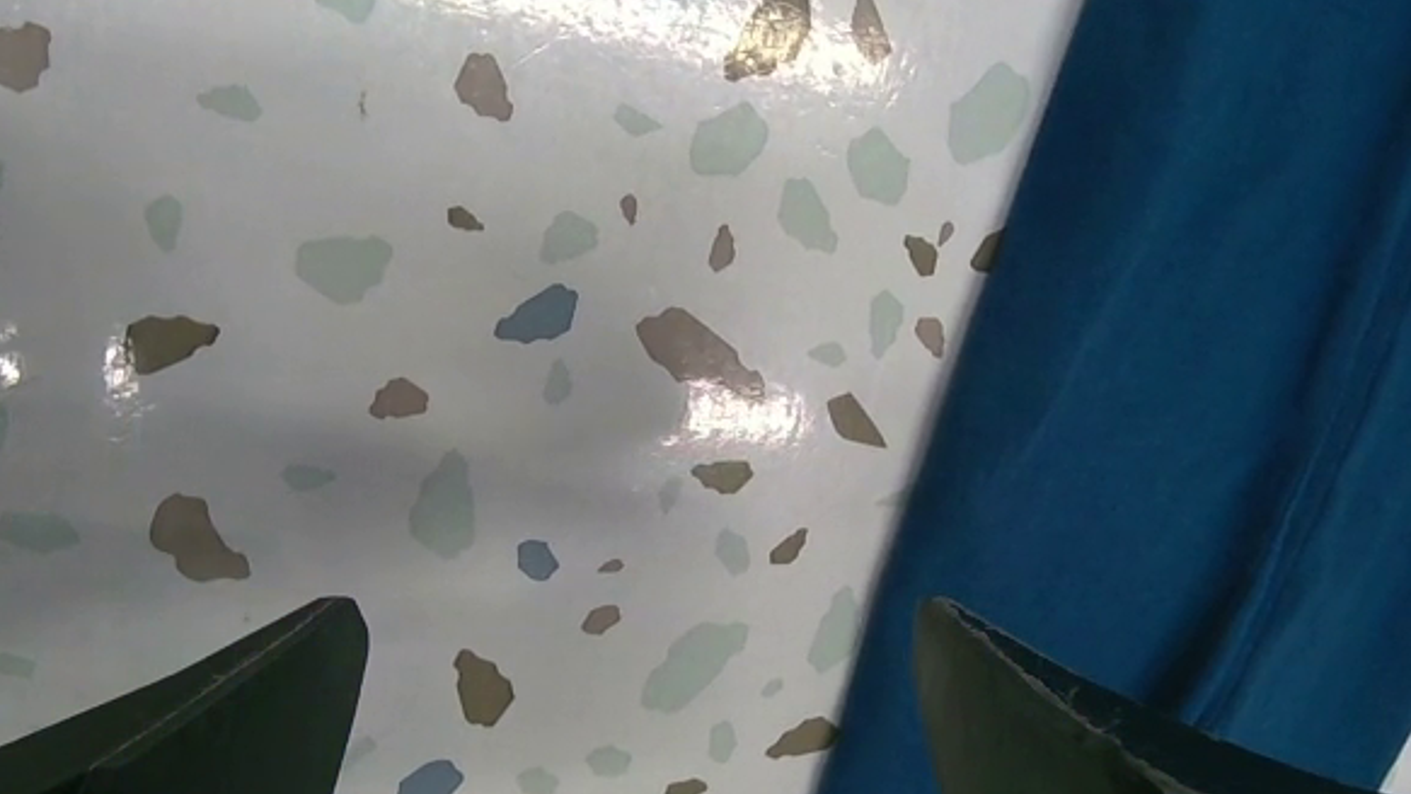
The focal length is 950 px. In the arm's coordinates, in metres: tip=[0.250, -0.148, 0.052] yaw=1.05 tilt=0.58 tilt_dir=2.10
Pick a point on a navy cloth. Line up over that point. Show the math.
Navy cloth: at (1179, 487)
Spot straight below the gripper: (572, 510)
Offset right in the image ≈ 0.148 m
Offset up in the image ≈ -0.009 m (measured in the arm's xy plane; from this camera angle, the point appears above the landing spot)
Image right, in the arm's axes = (cos(yaw), sin(yaw)) = (cos(1.05), sin(1.05)) = (0.498, 0.867)
Image up, in the arm's axes = (-sin(yaw), cos(yaw)) = (-0.867, 0.498)
Move = offset right × image right + offset up × image up = 0.148 × (0.498, 0.867) + (-0.009) × (-0.867, 0.498) = (0.082, 0.124) m
New position = tip + move = (0.250, -0.148) + (0.082, 0.124) = (0.332, -0.024) m
Length of the move = √(0.082² + 0.124²) = 0.149 m
Lined up already (within 0.02 m)? 0.149 ≥ 0.02, so no
